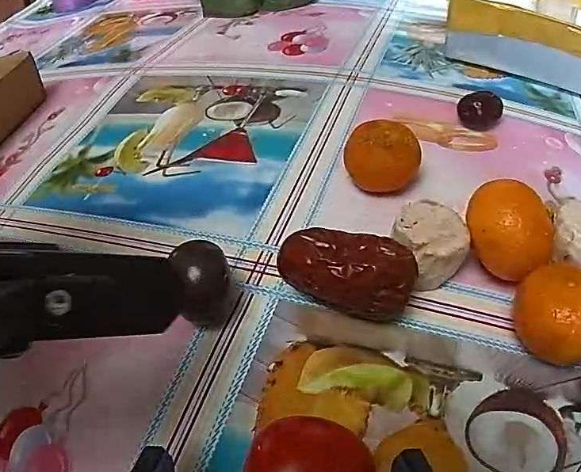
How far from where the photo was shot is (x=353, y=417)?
0.133 m

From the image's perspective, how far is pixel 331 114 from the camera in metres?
0.249

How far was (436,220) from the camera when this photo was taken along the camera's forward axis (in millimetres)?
163

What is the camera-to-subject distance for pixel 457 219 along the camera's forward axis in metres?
0.164

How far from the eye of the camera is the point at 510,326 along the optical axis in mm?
153

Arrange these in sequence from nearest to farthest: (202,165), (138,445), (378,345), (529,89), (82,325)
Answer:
(82,325)
(138,445)
(378,345)
(202,165)
(529,89)

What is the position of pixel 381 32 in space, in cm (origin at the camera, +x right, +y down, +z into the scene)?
(6.6, -15.3, 33.5)

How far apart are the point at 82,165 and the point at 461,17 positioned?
235 mm

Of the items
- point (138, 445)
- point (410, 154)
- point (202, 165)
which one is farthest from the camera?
point (202, 165)

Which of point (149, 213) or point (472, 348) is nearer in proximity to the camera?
point (472, 348)

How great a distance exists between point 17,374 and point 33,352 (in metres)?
0.010

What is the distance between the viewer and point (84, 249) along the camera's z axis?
0.629ft

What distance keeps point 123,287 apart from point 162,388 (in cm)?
5.4

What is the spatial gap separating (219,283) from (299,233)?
0.030m

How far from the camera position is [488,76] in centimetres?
28.4

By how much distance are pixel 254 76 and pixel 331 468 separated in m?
0.242

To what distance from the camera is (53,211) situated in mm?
213

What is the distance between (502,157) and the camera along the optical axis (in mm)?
220

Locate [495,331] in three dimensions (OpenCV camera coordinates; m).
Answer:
(0.070, 0.030, 0.152)

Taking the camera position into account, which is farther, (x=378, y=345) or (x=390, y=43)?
(x=390, y=43)

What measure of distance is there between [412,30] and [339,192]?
0.208m

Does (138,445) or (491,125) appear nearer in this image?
(138,445)

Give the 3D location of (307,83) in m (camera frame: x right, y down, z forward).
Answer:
(0.010, -0.090, 0.276)
